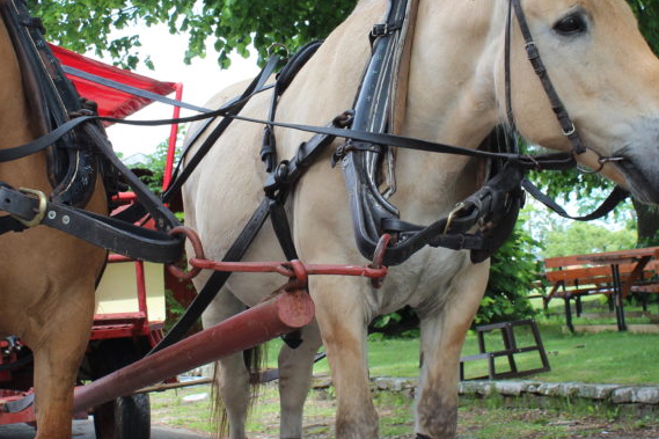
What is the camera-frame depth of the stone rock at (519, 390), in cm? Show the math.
Edges: (493, 385), (539, 385)
Actual size across the view: about 36.7 cm
Size in pixels = 539 - 493 = 46 px
Focal length: about 1060 px
Distance from the camera = focal length * actual size / size in pixels = 1060 * 36.7 / 46 = 845.7 cm
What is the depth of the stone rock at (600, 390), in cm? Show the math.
Edges: (574, 385), (618, 387)
Actual size across the view: about 31.1 cm
Size in pixels = sqrt((618 - 574)^2 + (387 - 385)^2) = 44 px
Distance from the camera = focal length * actual size / size in pixels = 1060 * 31.1 / 44 = 749.2 cm
